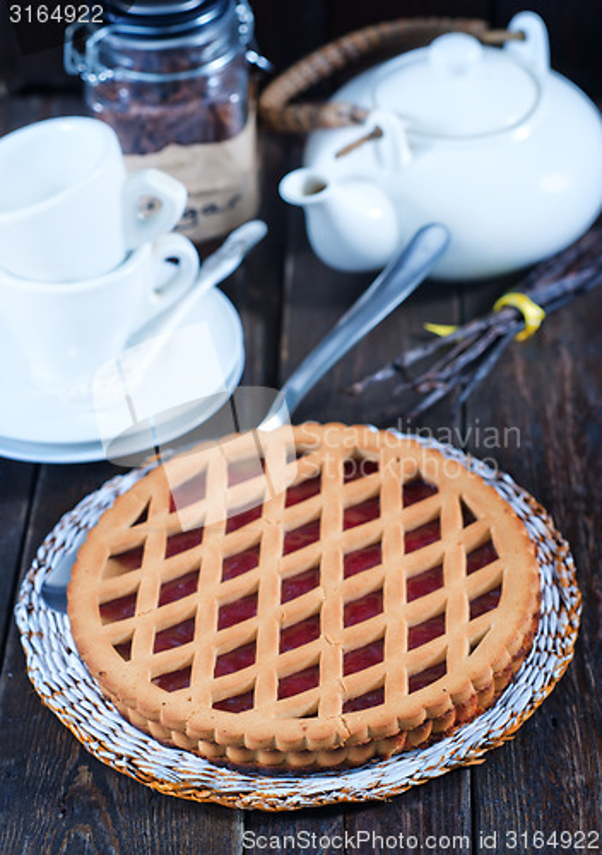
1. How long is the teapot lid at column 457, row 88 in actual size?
101 millimetres
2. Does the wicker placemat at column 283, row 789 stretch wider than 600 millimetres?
no
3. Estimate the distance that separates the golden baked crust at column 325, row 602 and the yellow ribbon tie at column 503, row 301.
279 millimetres
